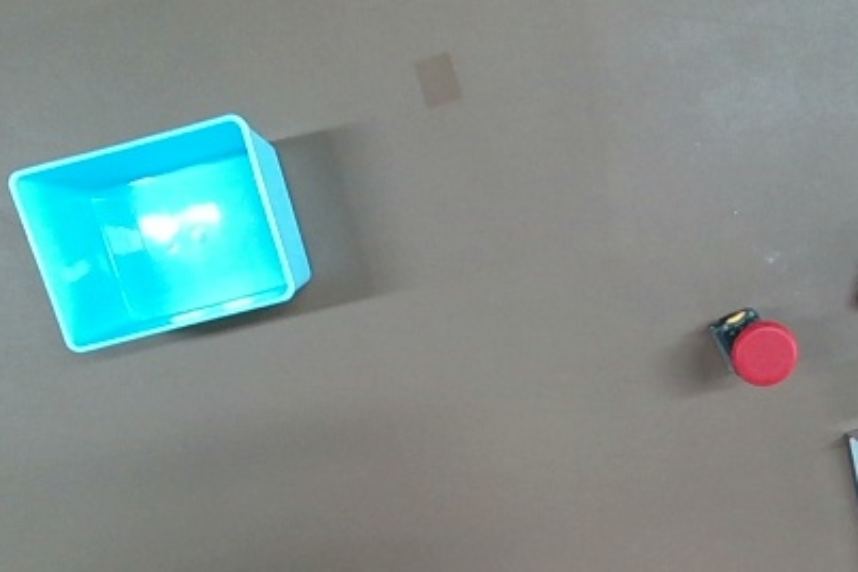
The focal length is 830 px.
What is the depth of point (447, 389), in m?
0.570
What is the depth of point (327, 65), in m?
0.526
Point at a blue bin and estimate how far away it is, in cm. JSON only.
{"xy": [165, 231], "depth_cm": 54.8}
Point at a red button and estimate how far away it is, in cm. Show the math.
Position in the image: (767, 346)
Endpoints: (731, 353), (797, 353)
Span in pixels = 797 − 731 = 66 px
True span ≈ 3.9 cm
Distance = focal length × true span / span in pixels = 830 × 3.9 / 66 = 49.0 cm
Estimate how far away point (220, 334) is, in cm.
56.2
